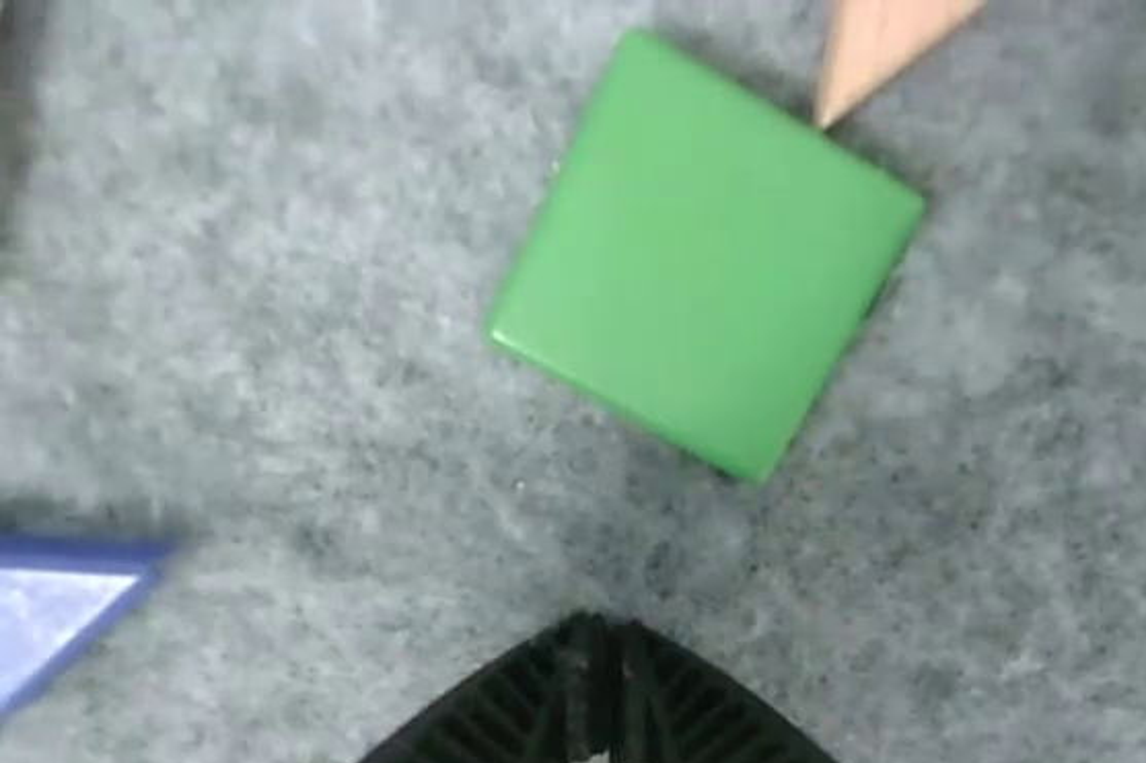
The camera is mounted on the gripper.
Measure the width of the green square from the image. In centimeters, please. Approximately 3.4 cm.
